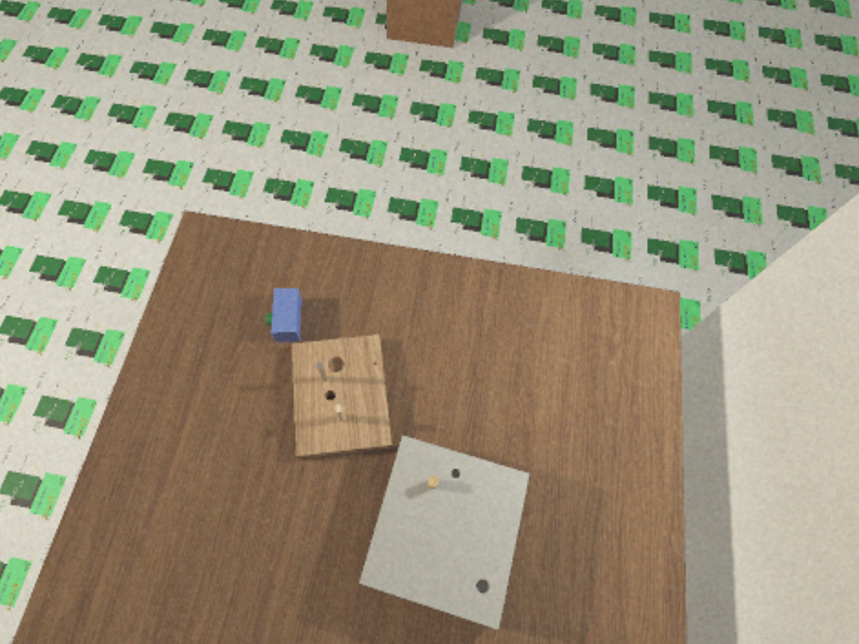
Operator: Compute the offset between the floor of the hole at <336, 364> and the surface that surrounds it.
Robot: 11 mm
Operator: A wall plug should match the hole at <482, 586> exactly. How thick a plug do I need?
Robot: 14 mm
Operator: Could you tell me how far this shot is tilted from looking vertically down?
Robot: 23°
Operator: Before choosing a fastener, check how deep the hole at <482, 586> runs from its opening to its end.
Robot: 11 mm
